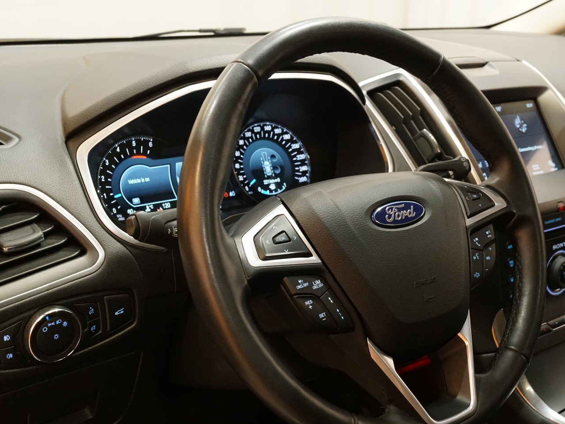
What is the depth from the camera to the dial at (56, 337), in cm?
67.0
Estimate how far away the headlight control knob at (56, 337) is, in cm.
67.0
